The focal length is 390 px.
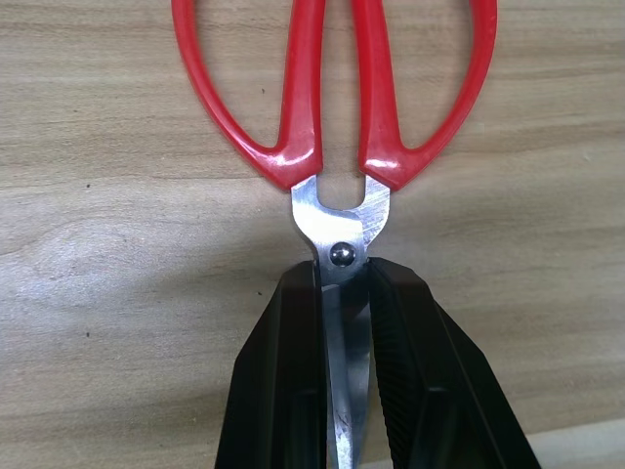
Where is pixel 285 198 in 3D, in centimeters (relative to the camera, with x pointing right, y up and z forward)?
(-0.7, 1.0, 10.5)

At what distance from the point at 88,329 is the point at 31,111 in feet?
0.193

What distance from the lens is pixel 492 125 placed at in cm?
11.2

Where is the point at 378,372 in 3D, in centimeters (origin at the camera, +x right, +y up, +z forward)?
(1.5, -3.1, 8.6)

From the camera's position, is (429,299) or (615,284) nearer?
(429,299)

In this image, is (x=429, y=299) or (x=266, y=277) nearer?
(x=429, y=299)

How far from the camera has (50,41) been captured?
10.0 centimetres

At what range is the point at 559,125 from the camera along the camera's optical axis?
115 millimetres

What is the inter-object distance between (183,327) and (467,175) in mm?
89

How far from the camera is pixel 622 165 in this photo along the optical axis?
11.7 centimetres

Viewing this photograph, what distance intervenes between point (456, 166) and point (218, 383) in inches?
3.52

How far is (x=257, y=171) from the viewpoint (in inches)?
4.08

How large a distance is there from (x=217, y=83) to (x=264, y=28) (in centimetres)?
2.1

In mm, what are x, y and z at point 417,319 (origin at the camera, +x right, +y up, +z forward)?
(20, -16, 72)

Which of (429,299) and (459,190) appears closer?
(429,299)

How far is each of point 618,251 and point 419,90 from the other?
0.079m

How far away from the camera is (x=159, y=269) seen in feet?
0.330

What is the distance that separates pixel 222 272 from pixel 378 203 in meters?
0.045

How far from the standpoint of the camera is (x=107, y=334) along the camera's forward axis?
0.098 m

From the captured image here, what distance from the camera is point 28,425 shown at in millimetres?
97

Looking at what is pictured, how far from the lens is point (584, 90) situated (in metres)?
0.116
